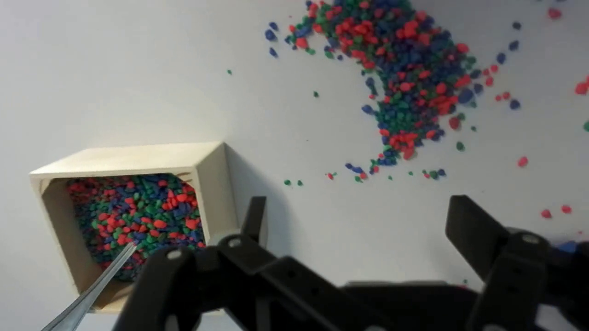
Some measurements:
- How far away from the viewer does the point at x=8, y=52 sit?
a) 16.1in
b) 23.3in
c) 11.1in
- c) 11.1in
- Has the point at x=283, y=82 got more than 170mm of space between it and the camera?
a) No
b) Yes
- b) Yes
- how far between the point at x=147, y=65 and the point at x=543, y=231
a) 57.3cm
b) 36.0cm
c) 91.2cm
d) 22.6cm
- b) 36.0cm
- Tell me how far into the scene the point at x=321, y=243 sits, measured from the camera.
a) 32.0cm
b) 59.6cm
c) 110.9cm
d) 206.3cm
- a) 32.0cm
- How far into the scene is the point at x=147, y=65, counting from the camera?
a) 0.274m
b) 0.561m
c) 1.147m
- a) 0.274m
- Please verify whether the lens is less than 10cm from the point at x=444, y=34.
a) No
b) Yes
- a) No
